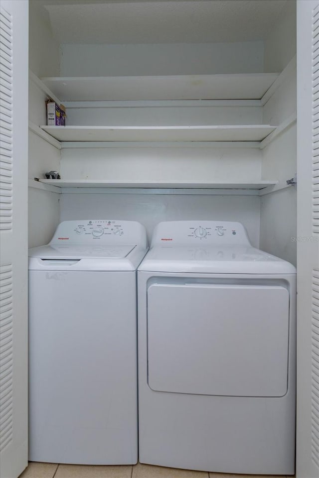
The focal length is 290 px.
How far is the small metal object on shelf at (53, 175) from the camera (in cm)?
183.8
